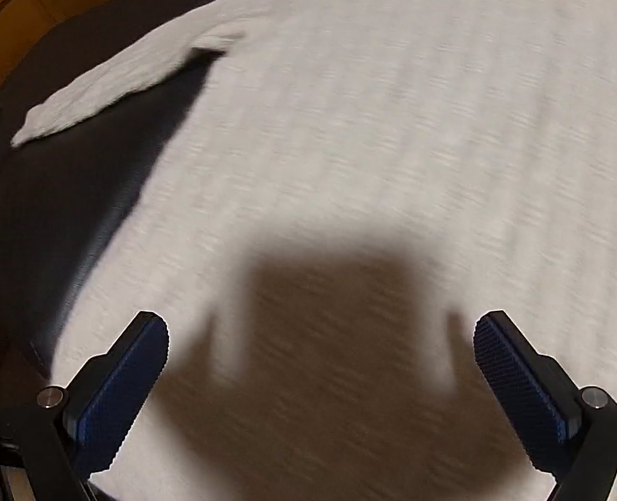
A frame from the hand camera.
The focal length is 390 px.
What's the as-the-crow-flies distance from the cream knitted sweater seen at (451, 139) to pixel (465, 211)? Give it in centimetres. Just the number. 5.0
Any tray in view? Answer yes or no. no
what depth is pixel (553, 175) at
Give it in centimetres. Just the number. 19.3
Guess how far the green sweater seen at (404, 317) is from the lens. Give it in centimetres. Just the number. not in the image
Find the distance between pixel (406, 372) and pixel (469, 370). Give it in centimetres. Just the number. 3.1
